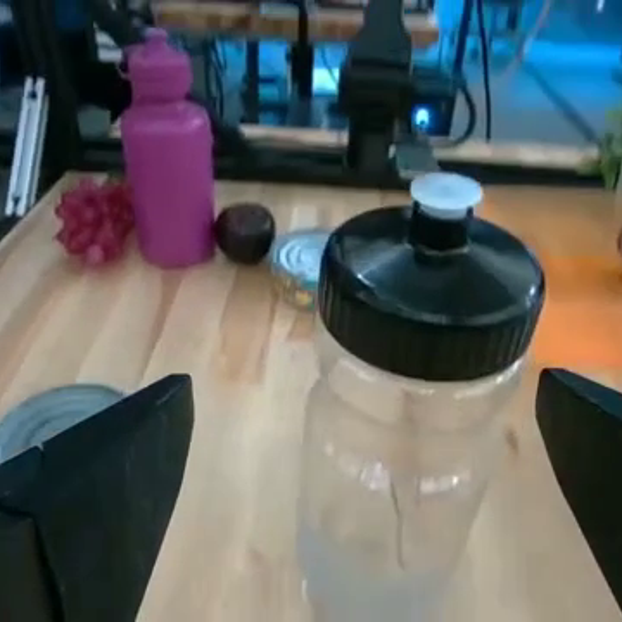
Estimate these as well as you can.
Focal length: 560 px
- Seen from behind a backlit sign showing this photo, does the pink bottle seen at (165, 121) appear to the right or left of the black lid?
(1) left
(2) right
- 2
- If a depth map placed the black lid at the distance where the pink bottle seen at (165, 121) really is, would the mapped distance for the black lid be too low or too high?
(1) too low
(2) too high
- 2
- If this image had been mistakenly mirrored left-to-right, on which side of the black lid would the pink bottle seen at (165, 121) appear, left or right?
(1) left
(2) right
- 2
